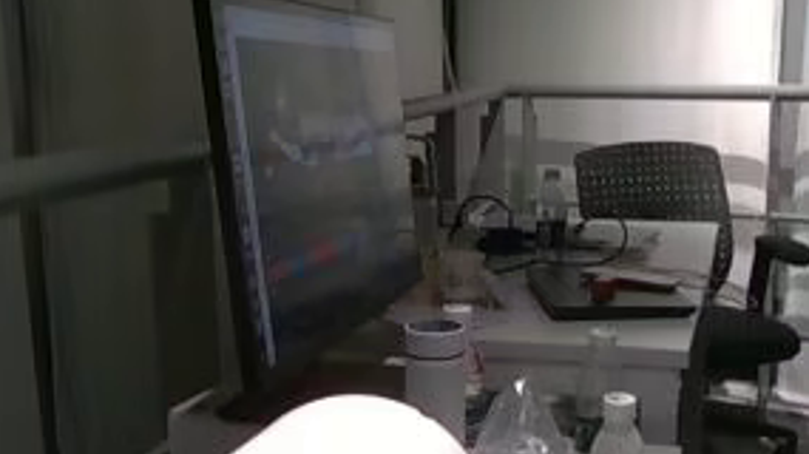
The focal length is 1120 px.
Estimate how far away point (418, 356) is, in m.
1.128
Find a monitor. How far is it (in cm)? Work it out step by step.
Pixel: (305, 86)
Opposite edges: (292, 2), (333, 343)
Size in pixels = √((333 - 292)² + (343 - 2)²) = 343 px
Real size ≈ 37.1 cm
Distance = focal length × real size / size in pixels = 1120 × 37.1 / 343 = 121.1 cm
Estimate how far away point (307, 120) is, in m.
1.202
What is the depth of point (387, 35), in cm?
166.5
